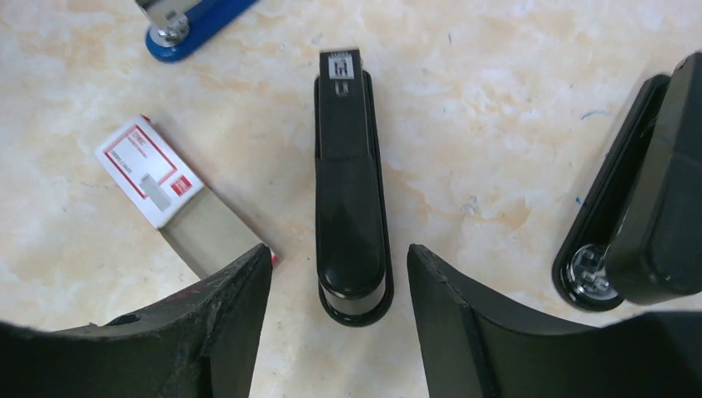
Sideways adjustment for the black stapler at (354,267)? 0.5 centimetres to the right
